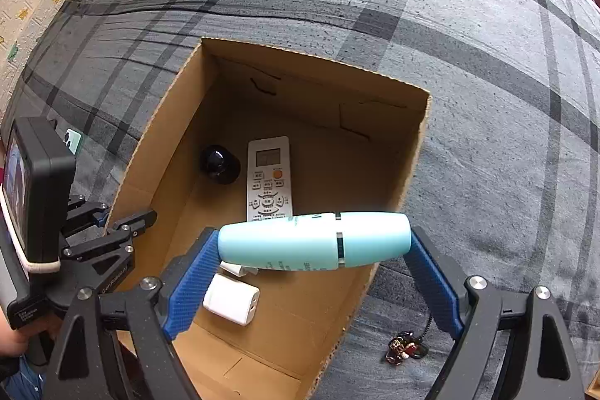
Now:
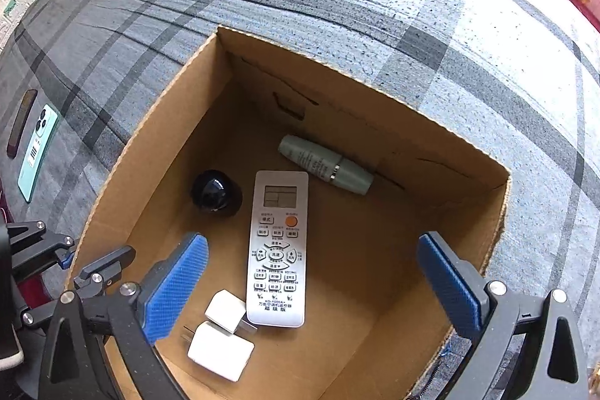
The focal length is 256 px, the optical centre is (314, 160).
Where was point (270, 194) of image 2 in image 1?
[260, 157]
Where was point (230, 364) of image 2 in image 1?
[238, 306]
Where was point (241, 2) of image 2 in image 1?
[223, 17]
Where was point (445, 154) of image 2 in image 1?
[374, 91]
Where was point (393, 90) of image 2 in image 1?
[352, 62]
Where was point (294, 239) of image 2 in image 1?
[281, 187]
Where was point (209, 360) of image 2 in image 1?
[221, 305]
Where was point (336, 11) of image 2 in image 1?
[300, 9]
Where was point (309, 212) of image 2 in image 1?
[293, 167]
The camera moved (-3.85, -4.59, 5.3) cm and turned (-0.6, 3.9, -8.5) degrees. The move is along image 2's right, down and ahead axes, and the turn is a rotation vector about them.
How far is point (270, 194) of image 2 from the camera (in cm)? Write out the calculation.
Match in image 1: (260, 157)
Lens distortion: small
With the camera's turn undone = (260, 157) rotated by (0.6, -3.9, 8.5) degrees = (243, 145)
Disparity in y = 145 − 194 = -49 px
Pixels from centre = 145 − 160 = -15 px
Depth = (focal length × move down − pixels from centre × move ahead) / disparity = (256 × (-4.59) − (-15) × 5.3) / (-49) = (-1175.04 − (-79.5)) / (-49) = -1095.54 / (-49) = 22.4 cm
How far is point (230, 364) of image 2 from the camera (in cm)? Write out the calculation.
Match in image 1: (238, 306)
Lens distortion: too large to triangulate
Estimated depth ≈ 15.8 cm
